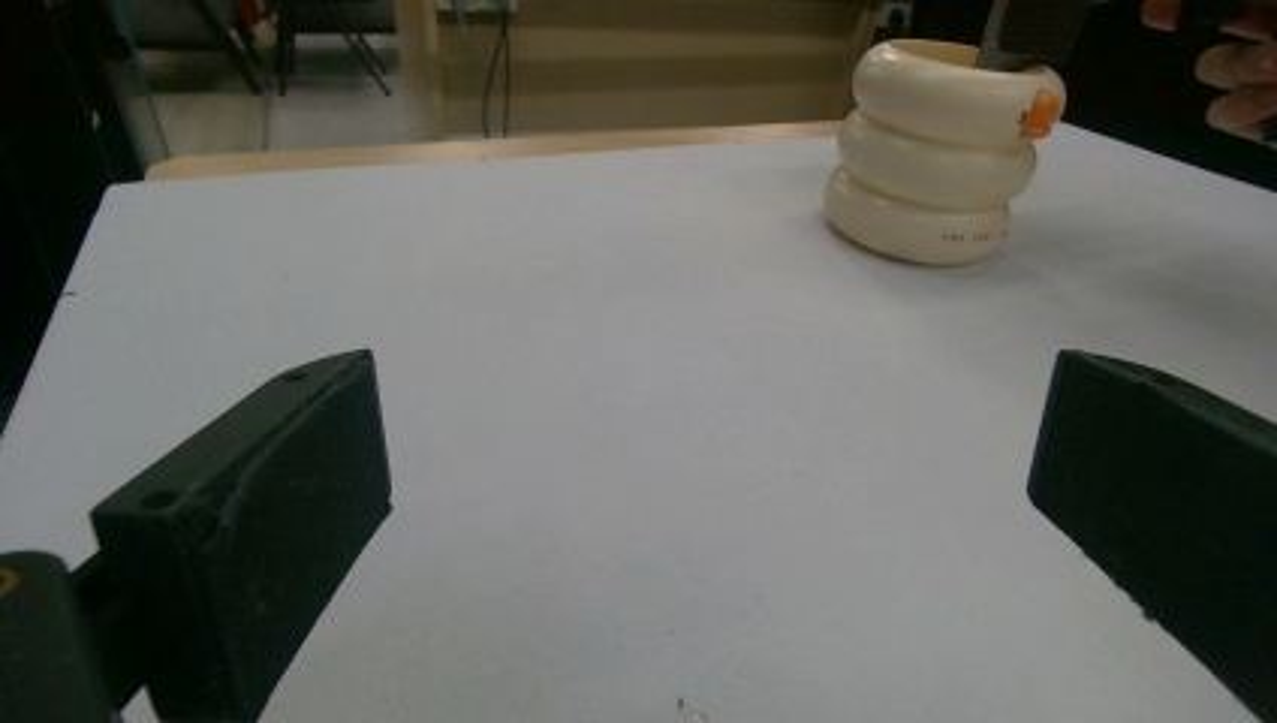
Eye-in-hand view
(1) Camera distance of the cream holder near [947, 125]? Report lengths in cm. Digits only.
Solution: 31.0
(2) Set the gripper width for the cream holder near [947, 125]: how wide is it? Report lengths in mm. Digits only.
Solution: 96
